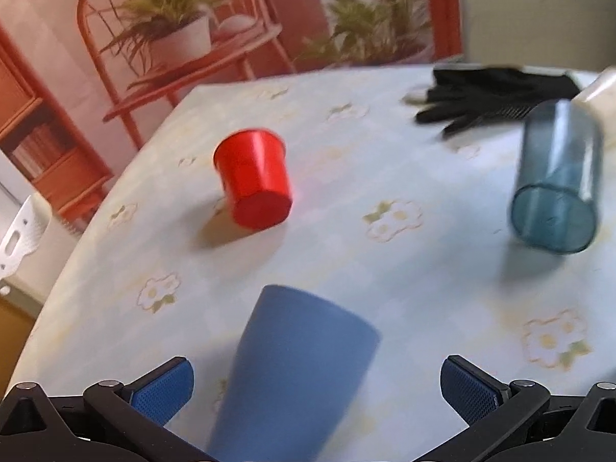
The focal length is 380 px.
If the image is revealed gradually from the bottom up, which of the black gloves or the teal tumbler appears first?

the teal tumbler

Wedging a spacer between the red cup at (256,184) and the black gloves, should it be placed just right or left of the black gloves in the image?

left

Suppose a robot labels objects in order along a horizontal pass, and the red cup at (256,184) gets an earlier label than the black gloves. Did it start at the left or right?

left

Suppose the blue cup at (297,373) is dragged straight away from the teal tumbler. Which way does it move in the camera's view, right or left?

left

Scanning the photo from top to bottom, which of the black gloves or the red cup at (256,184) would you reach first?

the black gloves

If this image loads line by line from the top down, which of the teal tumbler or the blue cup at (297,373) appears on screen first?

the teal tumbler

